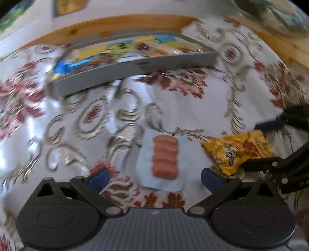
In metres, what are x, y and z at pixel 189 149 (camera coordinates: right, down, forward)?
(0.047, 0.021, 0.195)

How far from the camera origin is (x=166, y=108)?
0.227 m

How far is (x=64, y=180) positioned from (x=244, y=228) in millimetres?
188

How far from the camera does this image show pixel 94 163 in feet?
0.548

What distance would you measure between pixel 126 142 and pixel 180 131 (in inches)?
3.36

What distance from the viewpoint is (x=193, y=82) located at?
0.802 ft

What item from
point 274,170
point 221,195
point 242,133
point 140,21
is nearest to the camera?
point 221,195

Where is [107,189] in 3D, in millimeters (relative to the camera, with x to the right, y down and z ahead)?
(-57, 66, 153)

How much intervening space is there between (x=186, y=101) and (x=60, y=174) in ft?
0.727

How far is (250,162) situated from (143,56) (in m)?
0.242

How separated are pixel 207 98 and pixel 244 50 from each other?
0.190 m

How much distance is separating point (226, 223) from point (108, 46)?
19.25 inches

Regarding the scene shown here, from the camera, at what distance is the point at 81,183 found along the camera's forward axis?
0.085 metres

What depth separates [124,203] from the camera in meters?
0.145

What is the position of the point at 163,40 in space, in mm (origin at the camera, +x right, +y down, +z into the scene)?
(27, -314, 408)

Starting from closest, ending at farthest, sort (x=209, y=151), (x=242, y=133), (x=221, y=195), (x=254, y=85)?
(x=221, y=195) < (x=209, y=151) < (x=242, y=133) < (x=254, y=85)

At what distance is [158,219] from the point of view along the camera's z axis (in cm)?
5.3

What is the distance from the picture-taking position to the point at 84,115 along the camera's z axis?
20.3 cm

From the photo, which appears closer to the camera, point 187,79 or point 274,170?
point 274,170

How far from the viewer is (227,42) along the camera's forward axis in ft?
0.959

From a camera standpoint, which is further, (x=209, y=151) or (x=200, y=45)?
(x=200, y=45)

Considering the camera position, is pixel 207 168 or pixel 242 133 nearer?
pixel 207 168

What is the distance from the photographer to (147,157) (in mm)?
177
